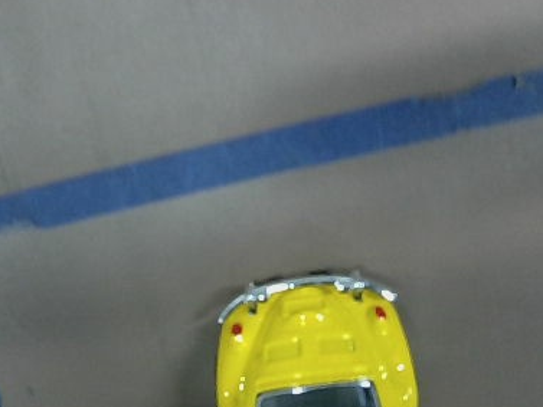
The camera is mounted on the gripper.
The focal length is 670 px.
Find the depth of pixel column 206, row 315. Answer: Around 0.177 metres.
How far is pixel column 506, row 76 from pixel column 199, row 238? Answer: Around 0.087 metres.
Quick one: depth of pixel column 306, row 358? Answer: Around 0.152 metres.
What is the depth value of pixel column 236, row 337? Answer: Around 0.160 metres.
